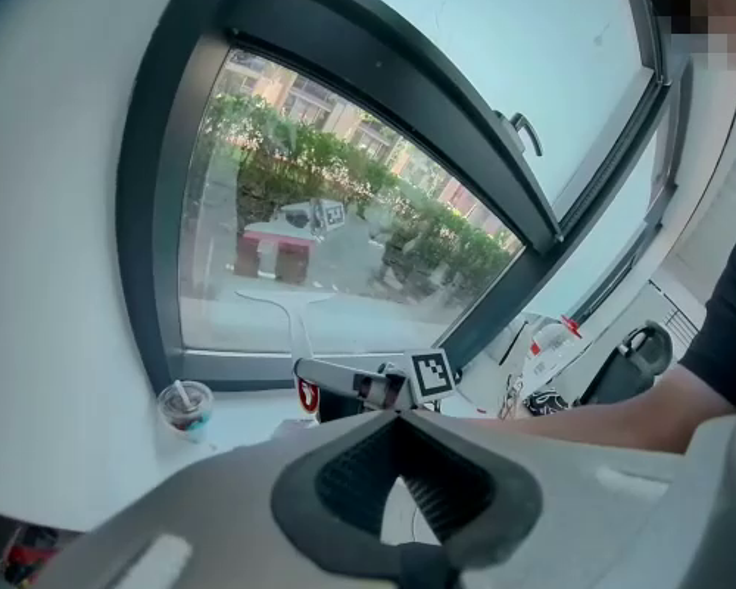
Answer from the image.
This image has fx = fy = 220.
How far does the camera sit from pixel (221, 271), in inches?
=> Roughly 15.9 inches.
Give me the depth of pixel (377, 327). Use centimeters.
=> About 70.2 centimeters from the camera.
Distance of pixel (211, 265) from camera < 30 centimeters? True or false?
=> false
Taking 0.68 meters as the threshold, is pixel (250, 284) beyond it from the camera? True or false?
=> false
